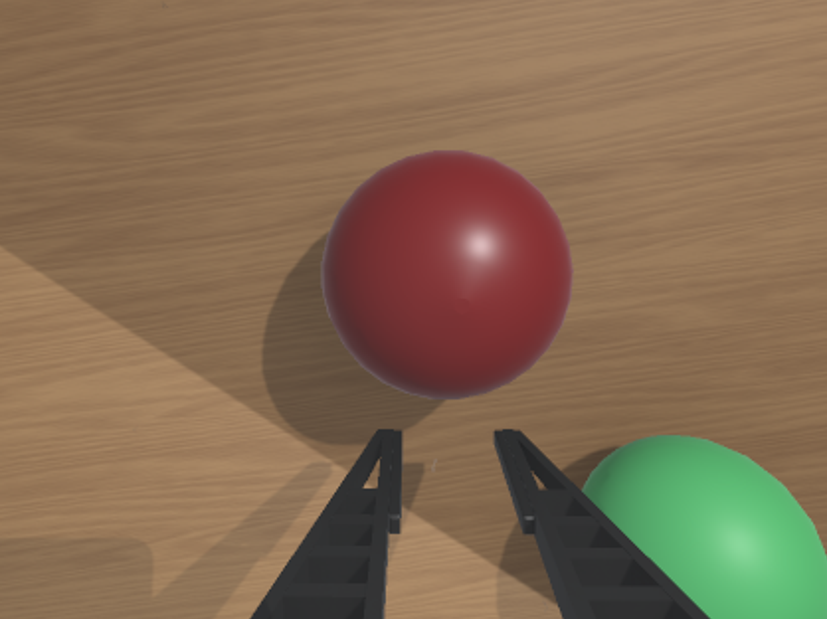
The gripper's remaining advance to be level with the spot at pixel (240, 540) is 4.1 centimetres.
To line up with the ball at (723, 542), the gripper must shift right.
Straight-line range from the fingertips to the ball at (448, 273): 5.5 centimetres.
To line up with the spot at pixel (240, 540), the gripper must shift left.
